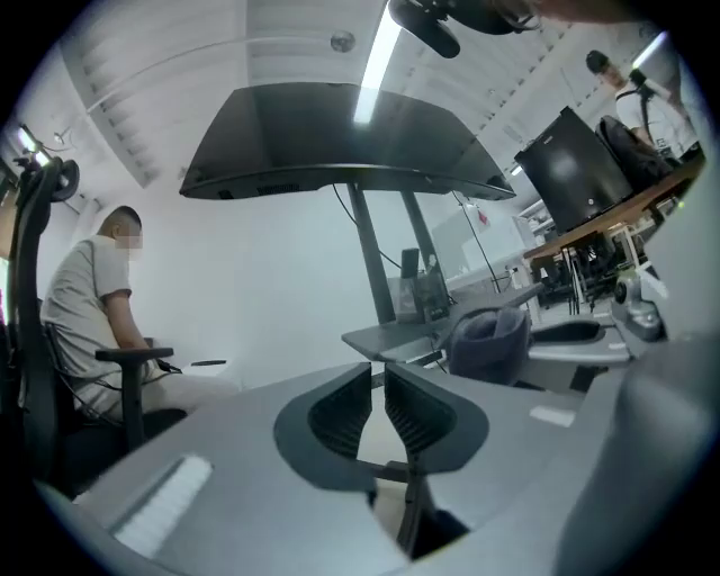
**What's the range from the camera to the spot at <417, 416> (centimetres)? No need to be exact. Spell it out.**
Seven centimetres.

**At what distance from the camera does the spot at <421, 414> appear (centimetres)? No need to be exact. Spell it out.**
Seven centimetres.

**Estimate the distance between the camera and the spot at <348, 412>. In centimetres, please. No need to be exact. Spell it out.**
Eight centimetres.

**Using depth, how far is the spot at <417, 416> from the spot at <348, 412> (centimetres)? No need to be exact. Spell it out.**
Four centimetres.

